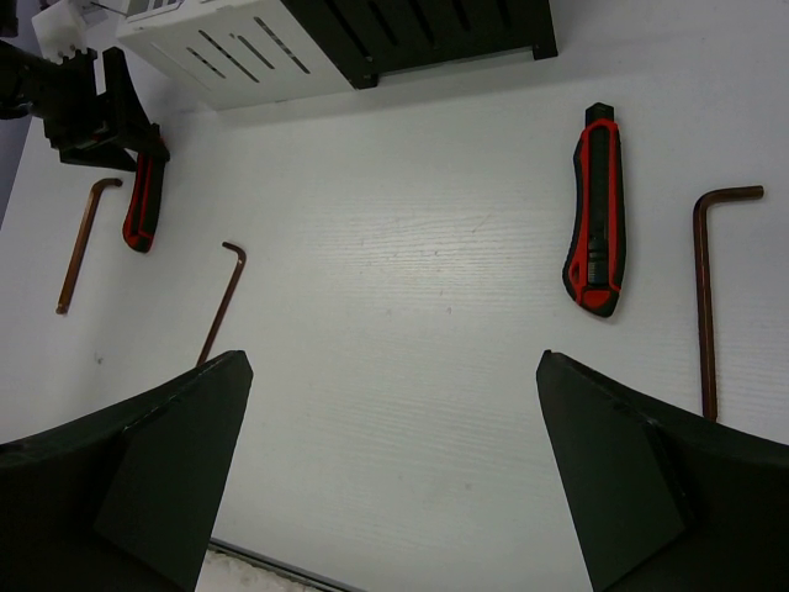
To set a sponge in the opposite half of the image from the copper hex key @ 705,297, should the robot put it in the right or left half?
left

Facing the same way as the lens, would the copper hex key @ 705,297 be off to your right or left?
right

